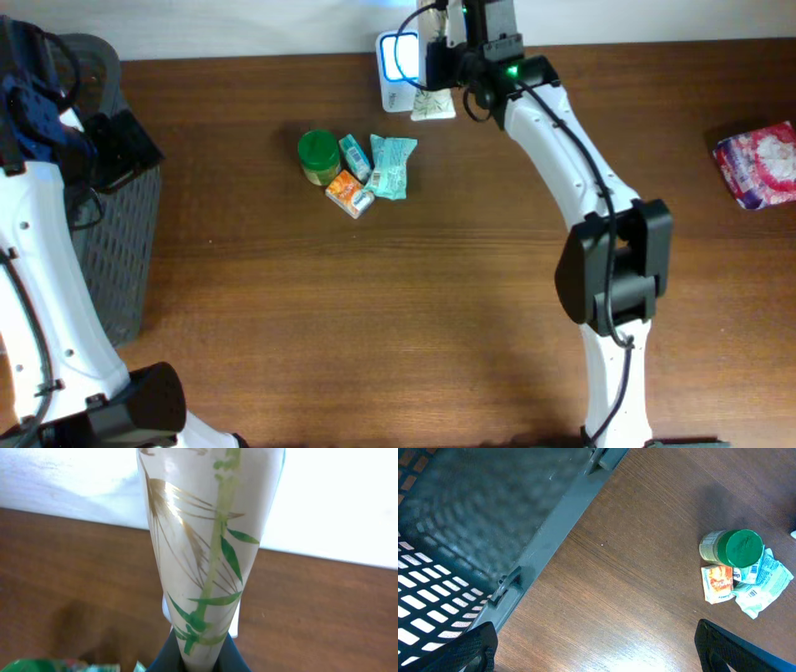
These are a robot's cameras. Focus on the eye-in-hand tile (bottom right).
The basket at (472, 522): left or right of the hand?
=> left
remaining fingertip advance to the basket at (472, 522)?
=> approximately 28.0 centimeters
